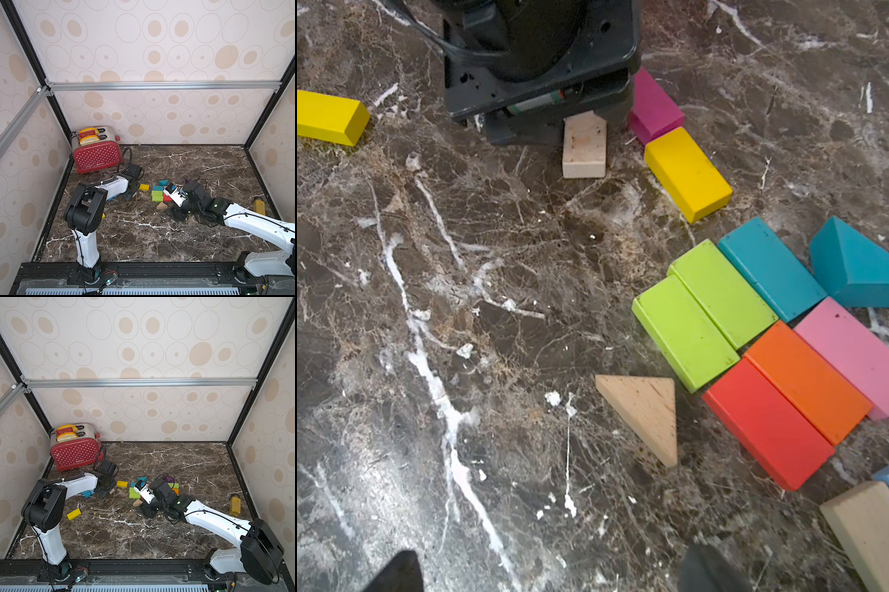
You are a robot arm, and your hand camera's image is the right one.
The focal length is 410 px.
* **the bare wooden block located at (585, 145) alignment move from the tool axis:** 18mm to the right / 74mm up
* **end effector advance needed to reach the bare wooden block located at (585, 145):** 241mm
